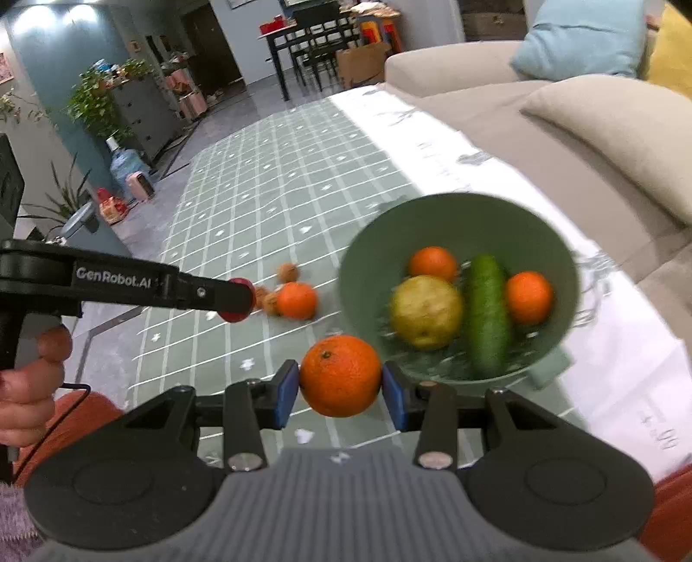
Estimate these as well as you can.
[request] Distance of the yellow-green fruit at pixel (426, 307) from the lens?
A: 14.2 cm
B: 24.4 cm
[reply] B: 24.4 cm
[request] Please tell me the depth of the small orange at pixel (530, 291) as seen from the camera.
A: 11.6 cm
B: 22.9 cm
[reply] B: 22.9 cm
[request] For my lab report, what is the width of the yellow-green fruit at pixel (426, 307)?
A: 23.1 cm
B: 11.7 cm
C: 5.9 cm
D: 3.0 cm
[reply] C: 5.9 cm
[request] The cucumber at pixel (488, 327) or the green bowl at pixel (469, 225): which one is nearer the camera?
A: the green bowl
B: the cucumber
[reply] B: the cucumber
